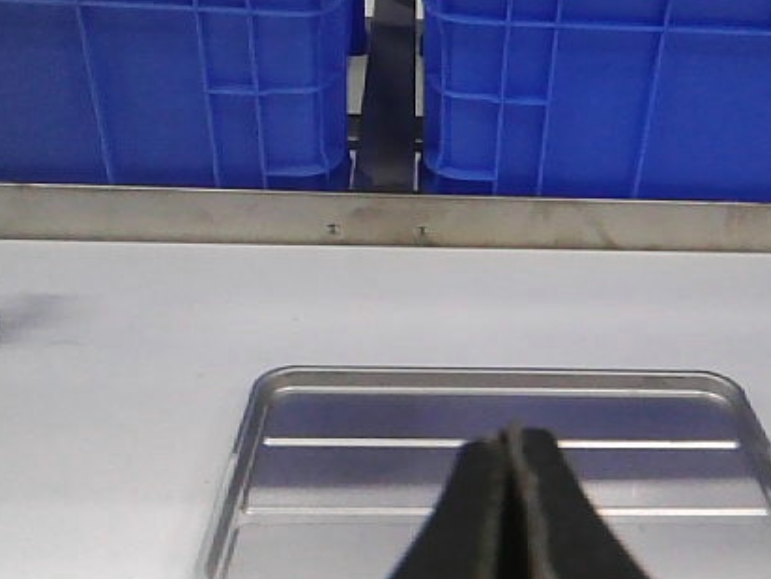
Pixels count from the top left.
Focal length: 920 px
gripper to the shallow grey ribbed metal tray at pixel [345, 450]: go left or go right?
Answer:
The answer is left.
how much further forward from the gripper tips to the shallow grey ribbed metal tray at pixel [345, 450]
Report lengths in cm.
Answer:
Roughly 25.3 cm.
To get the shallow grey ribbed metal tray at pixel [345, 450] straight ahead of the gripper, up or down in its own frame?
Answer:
Shift down.
